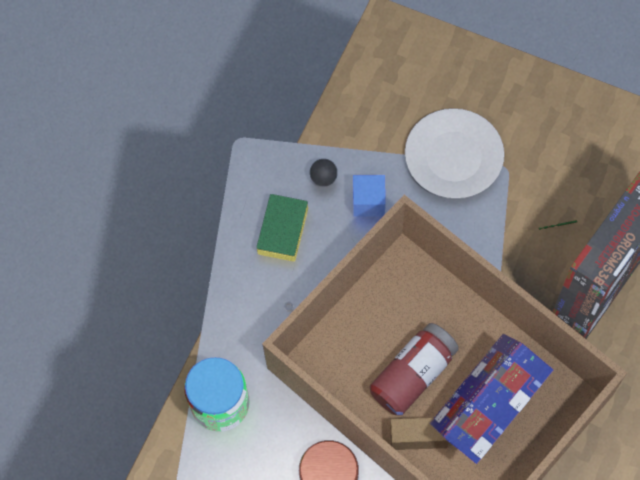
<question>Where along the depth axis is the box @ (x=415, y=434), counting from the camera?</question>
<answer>199cm</answer>
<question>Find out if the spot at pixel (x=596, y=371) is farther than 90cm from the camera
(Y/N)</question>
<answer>Y</answer>
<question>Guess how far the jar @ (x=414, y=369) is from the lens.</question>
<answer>201cm</answer>
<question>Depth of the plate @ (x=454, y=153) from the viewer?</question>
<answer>220cm</answer>
